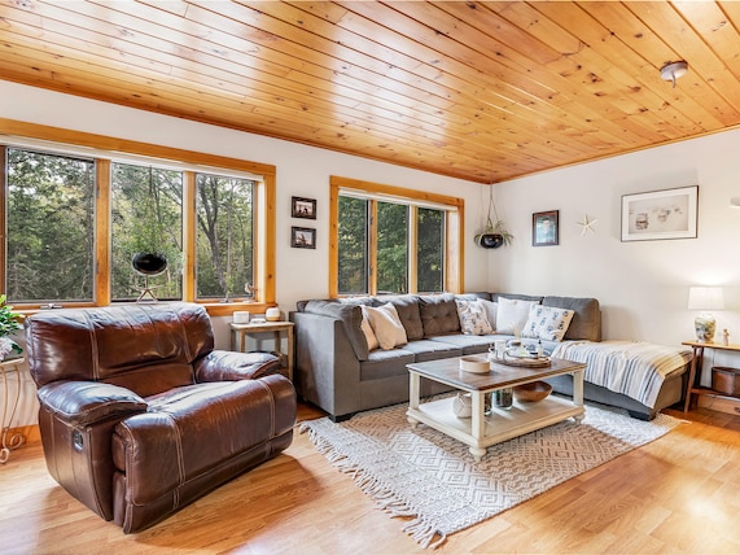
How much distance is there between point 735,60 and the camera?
232 cm

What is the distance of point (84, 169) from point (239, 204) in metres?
1.16

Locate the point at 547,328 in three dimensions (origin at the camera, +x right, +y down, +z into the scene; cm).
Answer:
(178, 51, 403)

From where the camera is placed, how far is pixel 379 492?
210cm

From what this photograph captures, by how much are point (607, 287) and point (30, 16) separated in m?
4.93

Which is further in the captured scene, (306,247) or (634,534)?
(306,247)

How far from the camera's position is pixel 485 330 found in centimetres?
440

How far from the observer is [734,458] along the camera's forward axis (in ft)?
8.12

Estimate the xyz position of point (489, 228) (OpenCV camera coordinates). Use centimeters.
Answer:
(160, -65, 539)

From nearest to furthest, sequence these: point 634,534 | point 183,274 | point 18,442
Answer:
1. point 634,534
2. point 18,442
3. point 183,274

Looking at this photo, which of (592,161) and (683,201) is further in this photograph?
(592,161)

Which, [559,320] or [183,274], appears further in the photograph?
[559,320]

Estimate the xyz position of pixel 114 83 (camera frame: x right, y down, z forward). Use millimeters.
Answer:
(-1703, -1293, 2701)

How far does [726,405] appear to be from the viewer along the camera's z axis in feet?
10.7

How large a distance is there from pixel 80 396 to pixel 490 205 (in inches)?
193

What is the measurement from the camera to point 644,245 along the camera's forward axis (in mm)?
3950

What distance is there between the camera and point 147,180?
3.26 m

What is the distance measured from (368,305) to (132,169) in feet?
7.52

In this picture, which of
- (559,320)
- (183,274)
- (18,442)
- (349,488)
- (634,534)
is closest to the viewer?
(634,534)

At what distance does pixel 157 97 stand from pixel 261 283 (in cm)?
166

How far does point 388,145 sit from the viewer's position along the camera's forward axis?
13.1ft

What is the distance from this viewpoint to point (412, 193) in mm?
4708

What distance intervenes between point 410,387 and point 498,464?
37.3 inches
